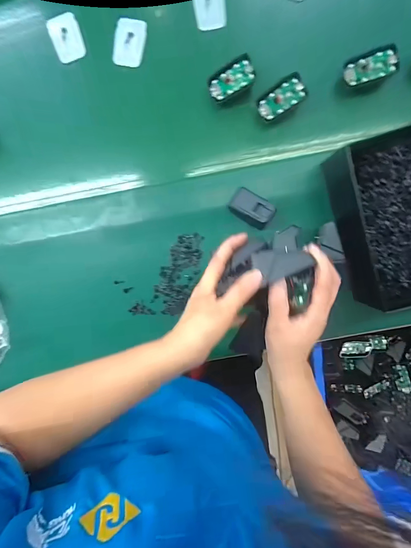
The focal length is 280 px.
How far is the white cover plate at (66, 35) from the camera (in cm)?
43.9
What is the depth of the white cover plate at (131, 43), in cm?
44.0
